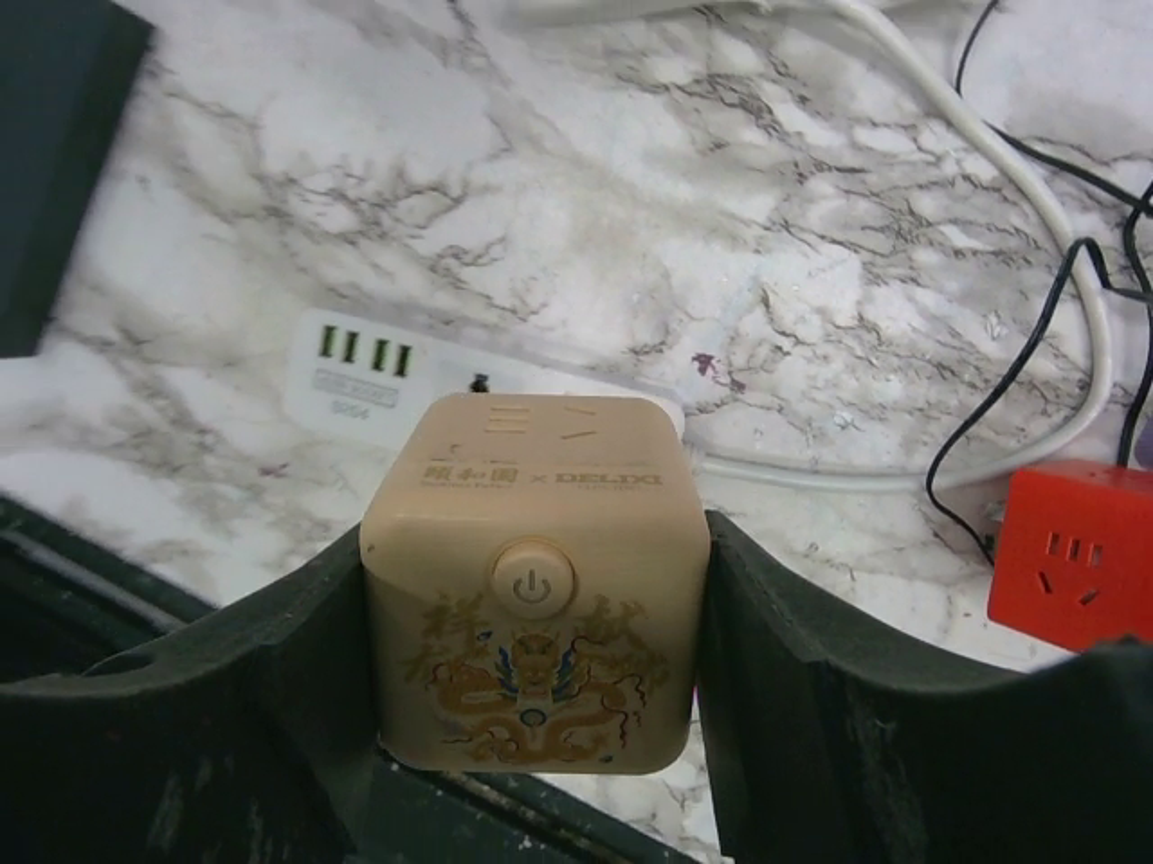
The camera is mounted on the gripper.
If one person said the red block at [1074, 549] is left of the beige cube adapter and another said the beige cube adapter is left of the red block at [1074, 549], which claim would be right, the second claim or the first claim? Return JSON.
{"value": "the second claim"}

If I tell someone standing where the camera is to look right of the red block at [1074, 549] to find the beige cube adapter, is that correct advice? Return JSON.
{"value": "no"}

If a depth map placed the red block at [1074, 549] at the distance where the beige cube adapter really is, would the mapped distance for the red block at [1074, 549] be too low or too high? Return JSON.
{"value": "too low"}

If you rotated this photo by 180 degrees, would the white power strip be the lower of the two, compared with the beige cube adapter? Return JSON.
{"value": "yes"}

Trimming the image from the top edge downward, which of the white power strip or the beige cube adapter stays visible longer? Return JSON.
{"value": "the beige cube adapter"}

